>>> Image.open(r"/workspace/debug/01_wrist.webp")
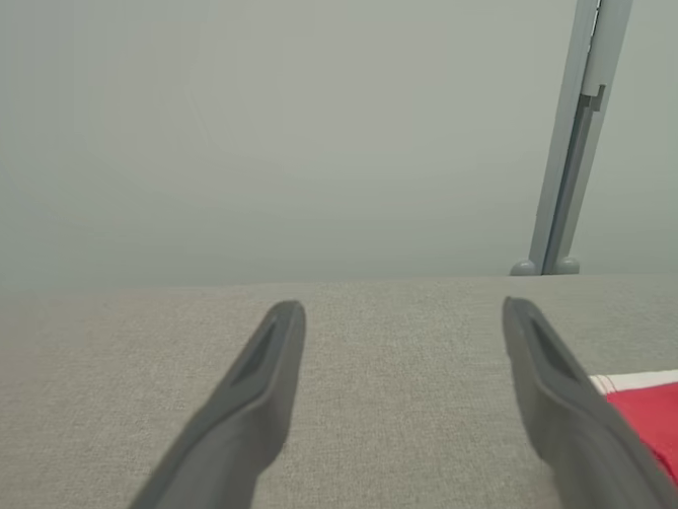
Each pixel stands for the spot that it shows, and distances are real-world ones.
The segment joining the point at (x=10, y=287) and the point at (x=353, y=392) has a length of 0.619 meters.
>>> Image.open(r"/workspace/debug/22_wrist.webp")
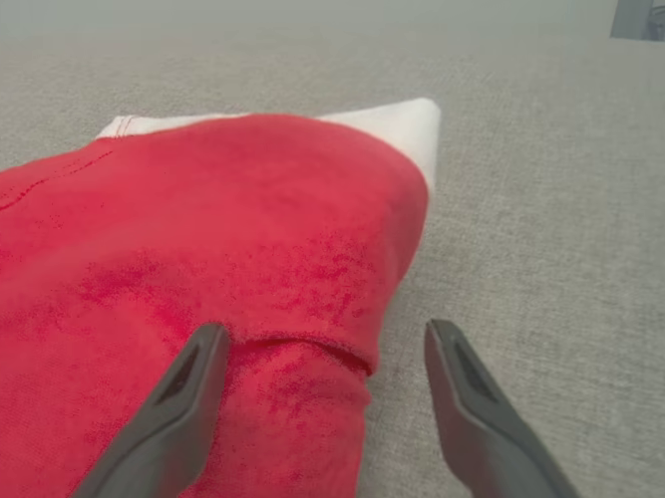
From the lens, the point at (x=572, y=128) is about 0.214 meters away.
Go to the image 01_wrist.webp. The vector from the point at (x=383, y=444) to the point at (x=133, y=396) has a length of 0.155 meters.
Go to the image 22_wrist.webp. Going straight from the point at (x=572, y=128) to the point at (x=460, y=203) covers 0.070 meters.
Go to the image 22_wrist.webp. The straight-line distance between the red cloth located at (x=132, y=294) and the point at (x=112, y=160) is 0.059 meters.
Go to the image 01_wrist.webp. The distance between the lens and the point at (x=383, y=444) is 0.260 meters.
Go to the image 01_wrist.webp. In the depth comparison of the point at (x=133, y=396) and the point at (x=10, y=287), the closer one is the point at (x=133, y=396).
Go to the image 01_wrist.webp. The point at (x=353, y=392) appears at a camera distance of 0.300 meters.
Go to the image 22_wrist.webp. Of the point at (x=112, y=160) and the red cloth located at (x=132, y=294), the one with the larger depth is the point at (x=112, y=160).
